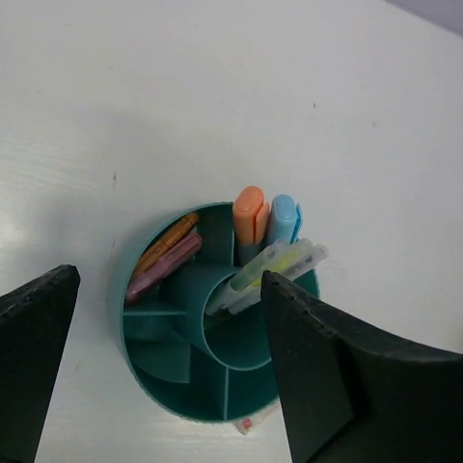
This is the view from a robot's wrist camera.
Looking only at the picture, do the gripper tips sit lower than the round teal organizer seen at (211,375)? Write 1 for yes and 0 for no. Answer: 0.
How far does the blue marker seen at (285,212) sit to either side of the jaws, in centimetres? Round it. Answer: Roughly 7 cm right for the blue marker seen at (285,212).
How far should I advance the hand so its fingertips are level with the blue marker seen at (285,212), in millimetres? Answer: 77 mm or so.
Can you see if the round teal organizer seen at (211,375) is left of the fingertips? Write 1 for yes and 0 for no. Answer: 0
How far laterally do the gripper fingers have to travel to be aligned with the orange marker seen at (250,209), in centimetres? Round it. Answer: That's 5 cm right.
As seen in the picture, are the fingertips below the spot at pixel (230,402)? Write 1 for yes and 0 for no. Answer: 0.
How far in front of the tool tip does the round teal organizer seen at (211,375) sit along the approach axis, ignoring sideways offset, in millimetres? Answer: Roughly 14 mm.
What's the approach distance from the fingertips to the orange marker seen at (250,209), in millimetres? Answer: Something like 74 mm.
